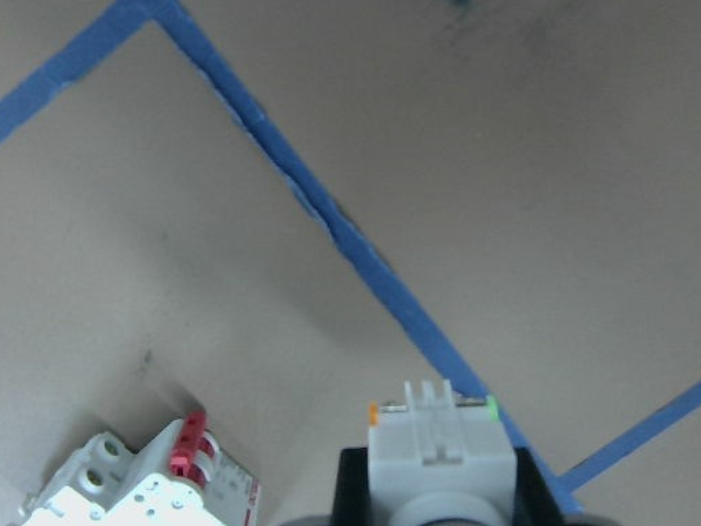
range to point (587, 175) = 0.222 metres
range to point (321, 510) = 0.257 metres
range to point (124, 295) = 0.229 metres
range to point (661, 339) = 0.241 metres
